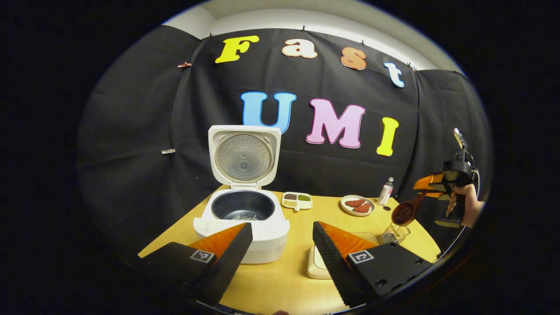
How distant is the surface at (250, 92) from the white dish @ (316, 262)?
1. 189.6 centimeters
2. 97.9 centimeters
2
Who's closer to the camera, the white dish @ (316, 262) or the white rice cooker @ (265, 238)?
1. the white dish
2. the white rice cooker
2
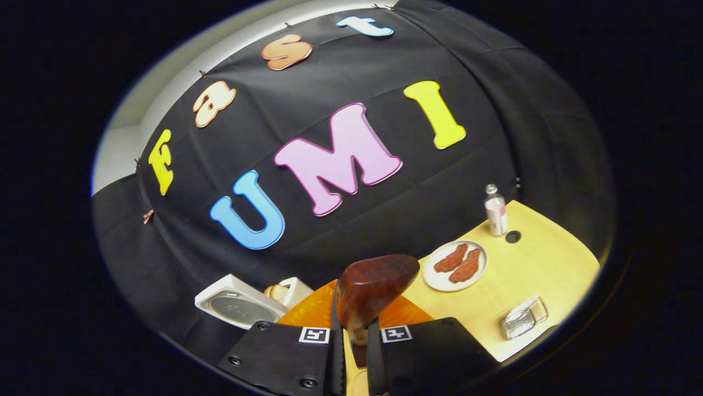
How distant is the small bottle @ (496, 209) from the surface at (235, 123)?
1. 136.7 centimeters
2. 97.3 centimeters
2
Who's closer to the camera, the surface at (351, 89) or the small bottle @ (496, 209)?
1. the small bottle @ (496, 209)
2. the surface at (351, 89)
1
